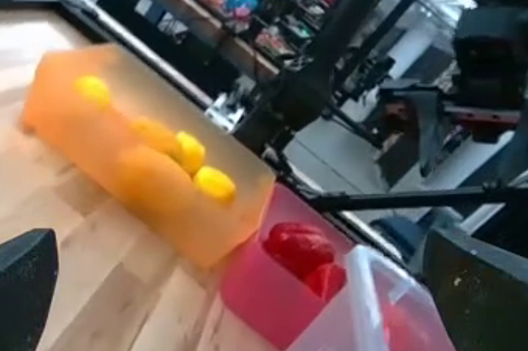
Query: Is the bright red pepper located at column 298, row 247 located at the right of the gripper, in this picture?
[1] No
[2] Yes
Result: 2
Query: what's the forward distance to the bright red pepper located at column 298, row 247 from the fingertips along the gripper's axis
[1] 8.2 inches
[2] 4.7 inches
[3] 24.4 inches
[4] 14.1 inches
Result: 4
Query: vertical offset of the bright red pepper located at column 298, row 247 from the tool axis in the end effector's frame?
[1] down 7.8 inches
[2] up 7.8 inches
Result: 1
